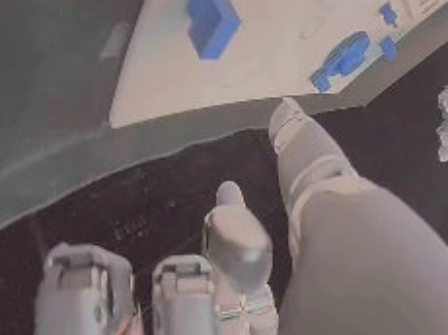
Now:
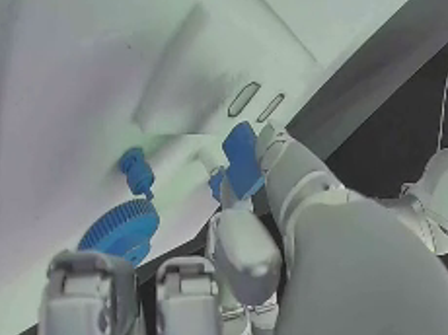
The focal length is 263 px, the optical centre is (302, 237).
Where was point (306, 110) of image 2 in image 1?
[431, 15]
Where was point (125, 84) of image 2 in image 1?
out of view
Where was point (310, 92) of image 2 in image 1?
[440, 4]
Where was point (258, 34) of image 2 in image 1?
out of view
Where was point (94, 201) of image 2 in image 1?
[362, 16]
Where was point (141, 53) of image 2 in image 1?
out of view
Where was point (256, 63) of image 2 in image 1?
out of view
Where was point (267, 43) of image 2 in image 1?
out of view
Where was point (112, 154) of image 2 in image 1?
out of view
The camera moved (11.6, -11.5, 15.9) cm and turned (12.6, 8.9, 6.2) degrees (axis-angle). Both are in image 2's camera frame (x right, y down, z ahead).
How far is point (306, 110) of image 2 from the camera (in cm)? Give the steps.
Same point in image 1: (431, 15)
Lens distortion: too large to triangulate
Depth ≈ 25.7 cm
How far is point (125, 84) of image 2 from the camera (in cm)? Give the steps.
Same point in image 1: out of view, so can't triangulate
Depth ≈ 8.0 cm
